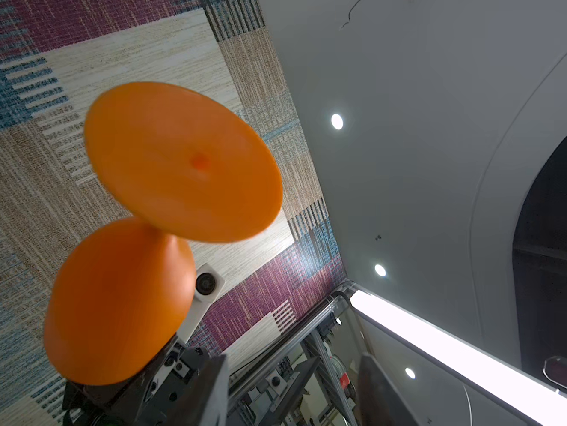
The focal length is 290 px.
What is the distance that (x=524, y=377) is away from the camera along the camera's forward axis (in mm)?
535

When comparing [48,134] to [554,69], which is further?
[554,69]

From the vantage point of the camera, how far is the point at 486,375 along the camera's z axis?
569 millimetres

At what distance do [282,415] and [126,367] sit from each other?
0.528ft

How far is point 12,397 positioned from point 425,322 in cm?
86.6

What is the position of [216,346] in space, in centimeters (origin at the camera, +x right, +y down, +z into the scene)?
(-17.1, 31.6, 74.9)

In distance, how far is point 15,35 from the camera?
18.37 inches

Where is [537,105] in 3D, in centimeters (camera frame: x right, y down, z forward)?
(111.5, -44.2, 121.6)

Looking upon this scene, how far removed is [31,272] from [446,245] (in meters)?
2.213

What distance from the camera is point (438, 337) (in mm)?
667

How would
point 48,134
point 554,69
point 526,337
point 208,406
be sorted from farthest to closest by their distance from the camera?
point 526,337, point 554,69, point 48,134, point 208,406

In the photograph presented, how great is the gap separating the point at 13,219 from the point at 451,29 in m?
1.708

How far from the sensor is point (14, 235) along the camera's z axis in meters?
0.510

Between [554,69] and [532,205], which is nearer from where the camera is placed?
[554,69]

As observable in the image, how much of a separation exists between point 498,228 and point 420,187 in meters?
0.496

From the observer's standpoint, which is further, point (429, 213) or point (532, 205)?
point (429, 213)

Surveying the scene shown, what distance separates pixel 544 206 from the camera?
1.583 metres

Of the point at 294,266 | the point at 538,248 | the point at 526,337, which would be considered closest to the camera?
the point at 294,266

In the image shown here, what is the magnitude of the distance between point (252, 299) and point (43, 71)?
61.8cm

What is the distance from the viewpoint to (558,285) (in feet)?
6.108

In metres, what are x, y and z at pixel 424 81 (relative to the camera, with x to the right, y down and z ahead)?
(0.780, -0.684, 1.547)

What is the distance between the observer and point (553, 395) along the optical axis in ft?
1.633

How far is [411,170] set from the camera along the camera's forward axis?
6.332 feet
